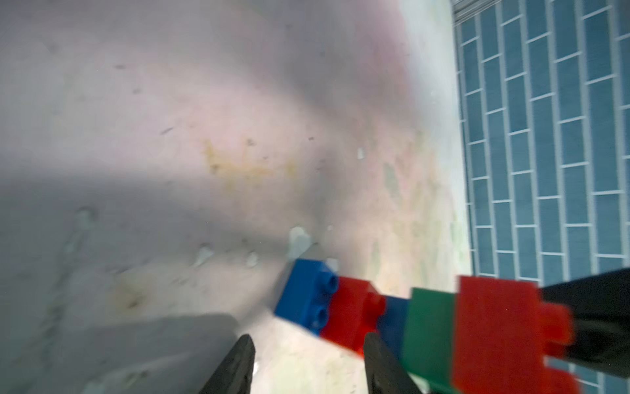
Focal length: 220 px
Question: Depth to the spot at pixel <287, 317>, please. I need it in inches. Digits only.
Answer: 4.1

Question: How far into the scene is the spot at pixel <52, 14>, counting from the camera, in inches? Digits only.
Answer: 2.3

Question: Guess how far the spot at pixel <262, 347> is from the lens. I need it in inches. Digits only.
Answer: 4.0

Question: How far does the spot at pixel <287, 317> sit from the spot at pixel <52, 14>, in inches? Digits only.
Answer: 4.8

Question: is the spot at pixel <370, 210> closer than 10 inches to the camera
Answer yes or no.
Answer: Yes.

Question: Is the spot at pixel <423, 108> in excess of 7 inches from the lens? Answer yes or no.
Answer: Yes.

